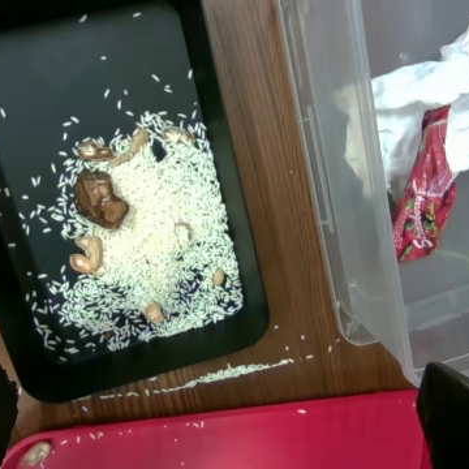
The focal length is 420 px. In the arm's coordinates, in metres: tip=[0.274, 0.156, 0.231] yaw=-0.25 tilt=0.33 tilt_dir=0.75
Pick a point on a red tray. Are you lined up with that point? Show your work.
Red tray: pixel (344, 431)
Spot straight below the gripper: (160, 222)
Offset right in the picture ≈ 0.172 m
Offset up in the picture ≈ -0.205 m
Picture right, in the arm's axes = (cos(yaw), sin(yaw)) = (cos(-0.25), sin(-0.25)) = (0.969, -0.247)
Picture up, in the arm's axes = (-sin(yaw), cos(yaw)) = (0.247, 0.969)
Move = offset right · picture right + offset up · picture up = 0.172 · (0.969, -0.247) + (-0.205) · (0.247, 0.969) = (0.116, -0.241) m
Goal = tip + move = (0.274, 0.156) + (0.116, -0.241) = (0.390, -0.085) m
Distance to move = √(0.116² + (-0.241)²) = 0.267 m
Lined up (within 0.02 m)? 0.267 ≥ 0.02, so no
